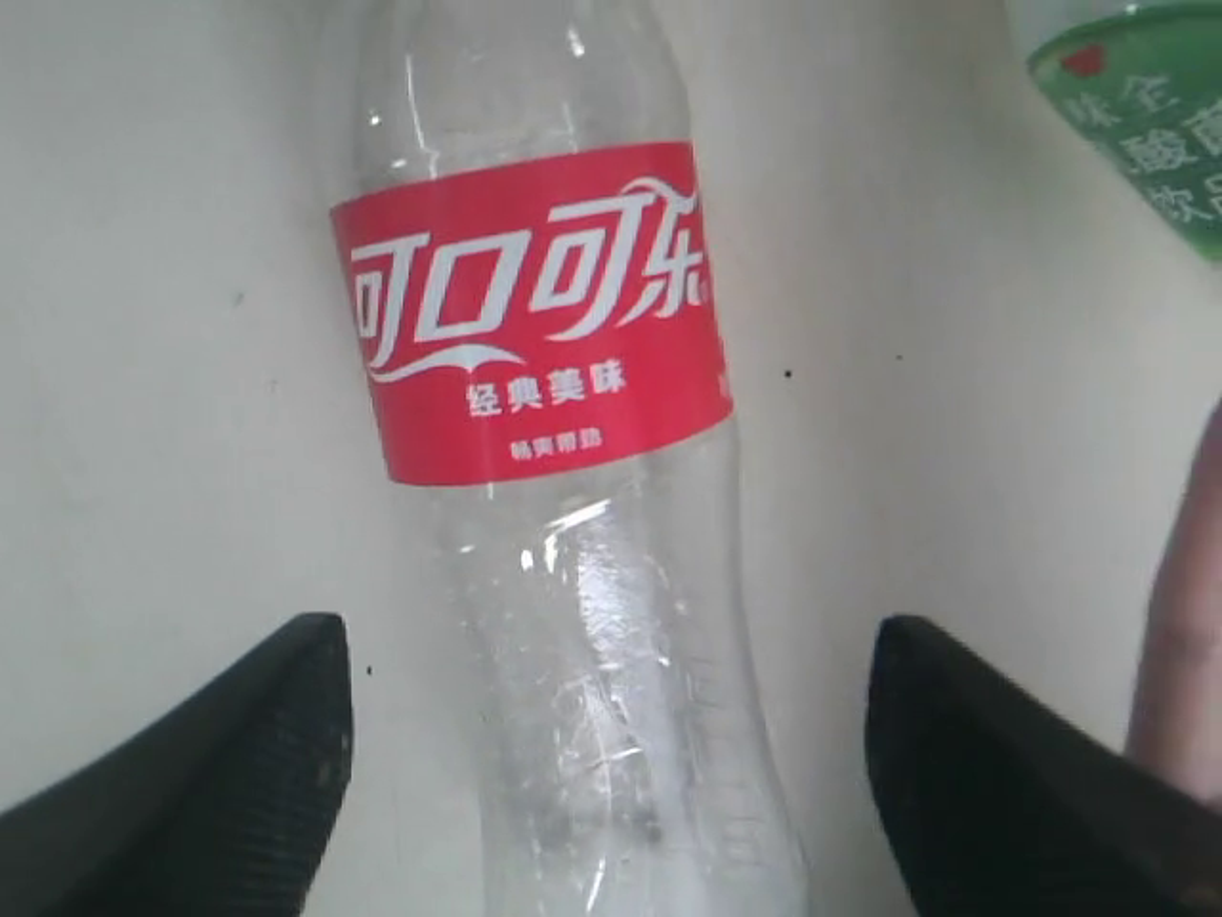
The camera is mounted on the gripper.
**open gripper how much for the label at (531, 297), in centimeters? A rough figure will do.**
~6 centimeters

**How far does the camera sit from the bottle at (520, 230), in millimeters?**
~135 millimeters

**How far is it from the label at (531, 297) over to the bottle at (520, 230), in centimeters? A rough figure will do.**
~1 centimeter

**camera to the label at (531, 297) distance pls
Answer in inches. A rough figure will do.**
~5 inches

